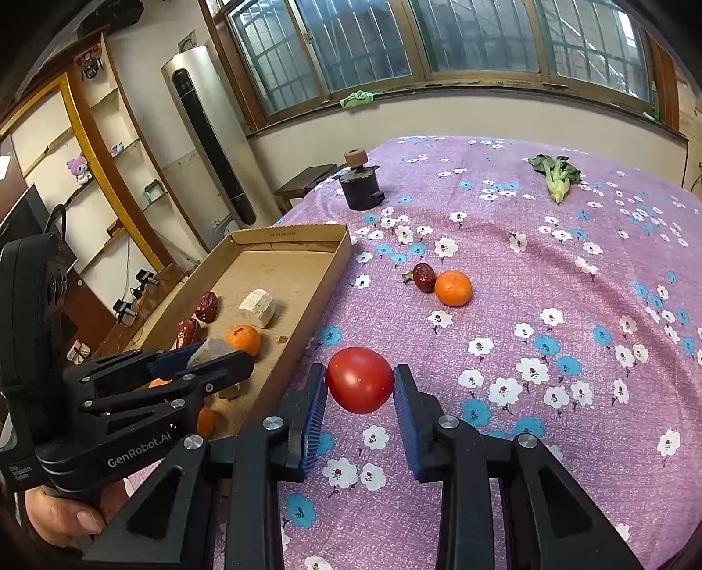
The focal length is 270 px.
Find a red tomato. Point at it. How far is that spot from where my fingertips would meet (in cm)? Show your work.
Where the fingertips would meet: pixel (359, 376), depth ≈ 12.9 cm
Red tomato: pixel (360, 379), depth ≈ 10.9 cm
Ahead = object depth − fingertip depth = 10.9 − 12.9 = -2.0 cm
Right of the fingertips ≈ 0.0 cm
Down from the fingertips ≈ -0.4 cm
Distance = √(ahead² + right² + down²) = √((-2.0)² + 0.0² + (-0.4)²) = 2.0 cm
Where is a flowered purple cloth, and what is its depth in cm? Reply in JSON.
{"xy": [570, 333], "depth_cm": 17.4}
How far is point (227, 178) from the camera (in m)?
1.577
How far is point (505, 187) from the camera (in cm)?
35.1
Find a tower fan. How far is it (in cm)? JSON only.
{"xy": [210, 136], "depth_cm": 133.7}
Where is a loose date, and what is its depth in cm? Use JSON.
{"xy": [424, 277], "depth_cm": 24.5}
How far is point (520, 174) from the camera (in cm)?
37.4
